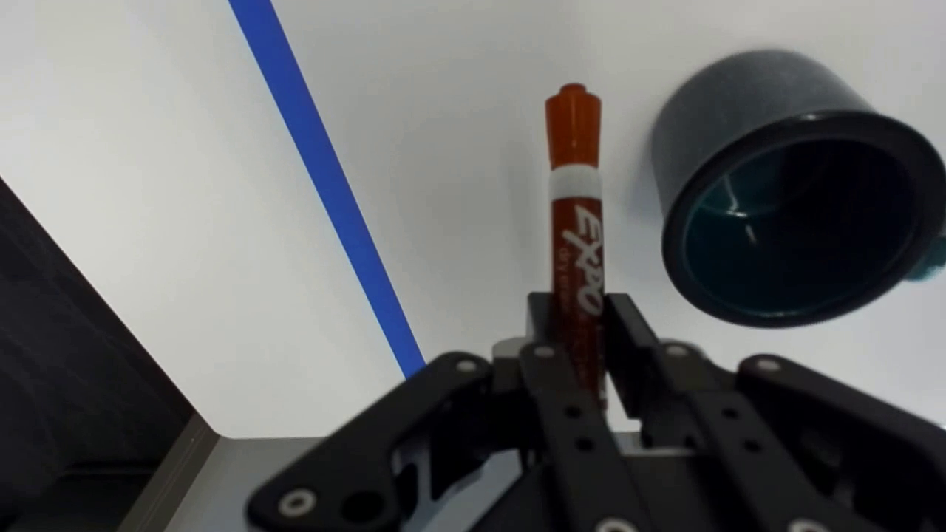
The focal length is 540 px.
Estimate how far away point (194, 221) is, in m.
0.38
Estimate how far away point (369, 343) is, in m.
0.43
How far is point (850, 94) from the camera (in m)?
0.20
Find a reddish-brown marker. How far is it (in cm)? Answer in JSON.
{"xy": [573, 108], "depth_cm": 16.3}
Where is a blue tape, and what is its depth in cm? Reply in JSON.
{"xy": [327, 174], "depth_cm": 34.1}
